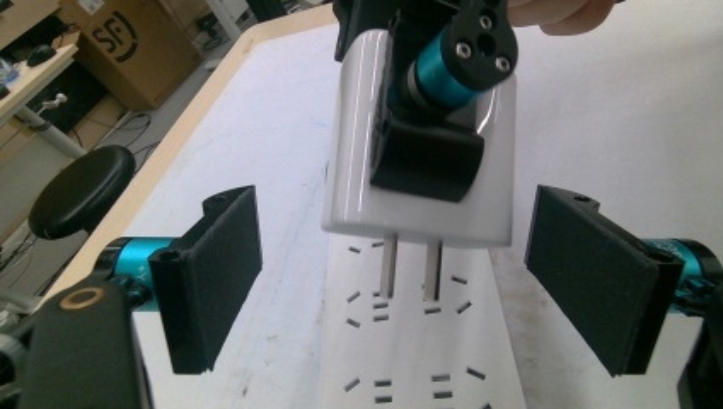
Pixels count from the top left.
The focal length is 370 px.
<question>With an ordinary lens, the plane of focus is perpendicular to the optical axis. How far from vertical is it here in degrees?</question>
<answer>47°</answer>
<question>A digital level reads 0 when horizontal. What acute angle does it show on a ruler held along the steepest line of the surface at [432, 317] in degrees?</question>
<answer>1°</answer>
